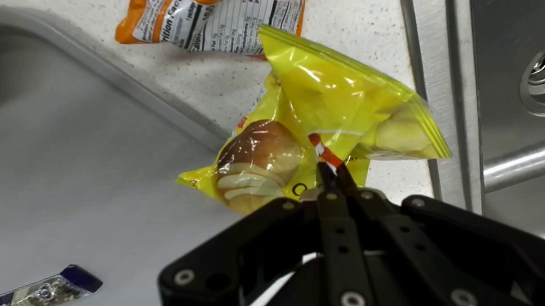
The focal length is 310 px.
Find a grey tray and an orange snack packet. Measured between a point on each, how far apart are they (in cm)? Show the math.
Grey tray: pixel (99, 145), depth ≈ 26.5 cm
Orange snack packet: pixel (201, 24), depth ≈ 17.5 cm
Gap across the image ≈ 12.8 cm
Depth gap = 26.5 - 17.5 = 9.0 cm
Straight-line distance = √(gap across the image² + depth gap²) = √(12.8² + 9.0²) = 15.6 cm
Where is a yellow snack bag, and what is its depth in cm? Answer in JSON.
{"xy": [337, 115], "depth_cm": 14.9}
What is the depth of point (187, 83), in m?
0.243
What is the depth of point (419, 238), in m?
0.091
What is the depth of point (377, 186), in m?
0.307
